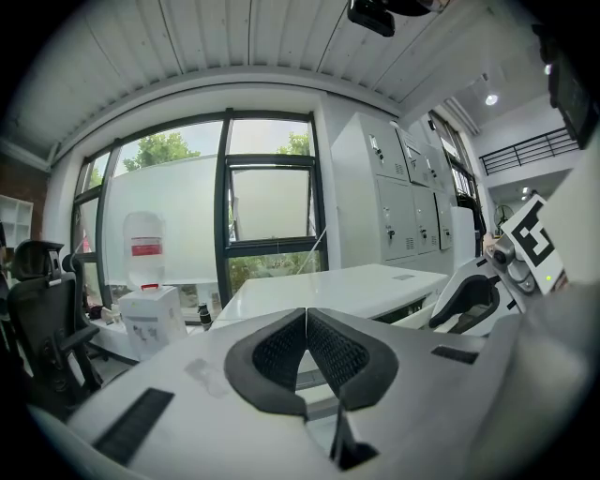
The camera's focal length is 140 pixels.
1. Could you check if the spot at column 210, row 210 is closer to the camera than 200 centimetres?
yes
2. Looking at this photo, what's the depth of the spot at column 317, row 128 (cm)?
Depth: 127.1 centimetres.
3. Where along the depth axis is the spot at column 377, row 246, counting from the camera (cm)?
Somewhere near 66.4 centimetres.
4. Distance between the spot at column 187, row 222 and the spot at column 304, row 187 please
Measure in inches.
roughly 45.9 inches
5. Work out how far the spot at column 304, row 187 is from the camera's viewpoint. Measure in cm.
Maybe 139.5 centimetres.
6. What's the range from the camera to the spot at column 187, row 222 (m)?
1.053 metres from the camera.
